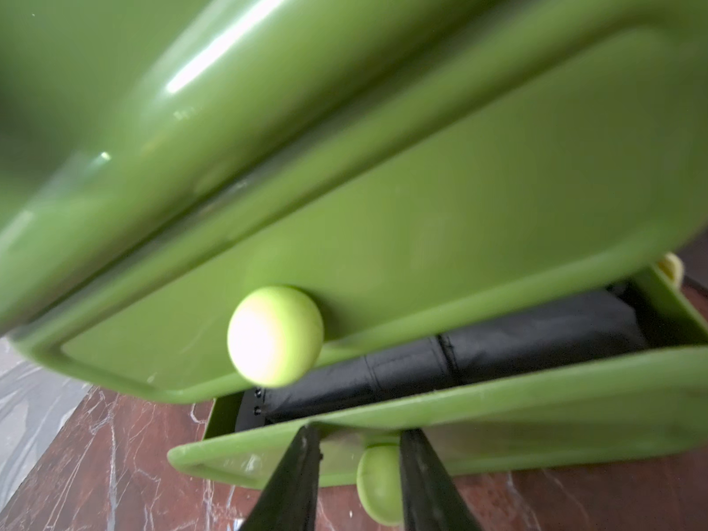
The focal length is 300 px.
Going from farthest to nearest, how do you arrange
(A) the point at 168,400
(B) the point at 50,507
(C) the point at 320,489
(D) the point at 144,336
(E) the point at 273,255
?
(B) the point at 50,507 → (C) the point at 320,489 → (A) the point at 168,400 → (D) the point at 144,336 → (E) the point at 273,255

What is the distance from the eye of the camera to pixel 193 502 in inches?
8.04

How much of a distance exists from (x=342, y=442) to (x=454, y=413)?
4.2 cm

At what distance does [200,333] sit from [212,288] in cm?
2.1

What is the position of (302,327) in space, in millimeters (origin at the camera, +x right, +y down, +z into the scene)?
(-12, 13, 67)

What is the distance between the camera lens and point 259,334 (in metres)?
0.065

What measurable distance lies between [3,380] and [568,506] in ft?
2.038

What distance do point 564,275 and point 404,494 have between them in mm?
63

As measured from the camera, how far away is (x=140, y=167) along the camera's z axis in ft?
0.157

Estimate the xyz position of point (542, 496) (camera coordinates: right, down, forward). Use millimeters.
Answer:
(73, 84, 114)

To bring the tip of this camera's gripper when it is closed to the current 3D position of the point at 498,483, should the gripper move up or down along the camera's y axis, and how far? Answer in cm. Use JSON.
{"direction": "down", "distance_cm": 3.4}

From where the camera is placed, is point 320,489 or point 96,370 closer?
point 96,370

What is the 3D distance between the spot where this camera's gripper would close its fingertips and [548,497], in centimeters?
8.2

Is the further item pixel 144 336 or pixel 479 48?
pixel 144 336

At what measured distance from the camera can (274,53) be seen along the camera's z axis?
1.57 inches

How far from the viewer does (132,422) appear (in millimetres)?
304

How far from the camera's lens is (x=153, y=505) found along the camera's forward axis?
223mm

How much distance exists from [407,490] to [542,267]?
0.193ft

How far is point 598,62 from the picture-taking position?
0.040 m

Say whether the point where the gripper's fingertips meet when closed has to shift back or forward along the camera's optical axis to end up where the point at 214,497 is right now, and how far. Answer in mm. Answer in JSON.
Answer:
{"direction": "forward", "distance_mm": 102}

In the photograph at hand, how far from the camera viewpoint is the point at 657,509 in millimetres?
97

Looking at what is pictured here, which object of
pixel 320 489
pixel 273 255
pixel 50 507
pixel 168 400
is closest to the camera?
pixel 273 255

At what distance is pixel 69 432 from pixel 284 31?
52.4 centimetres

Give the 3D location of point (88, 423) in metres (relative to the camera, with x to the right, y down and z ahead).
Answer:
(-0.314, 0.175, 0.354)

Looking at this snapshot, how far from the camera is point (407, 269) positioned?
6.6 centimetres

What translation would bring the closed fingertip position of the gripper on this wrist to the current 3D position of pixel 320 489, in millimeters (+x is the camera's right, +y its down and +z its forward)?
(-20, 63, 67)
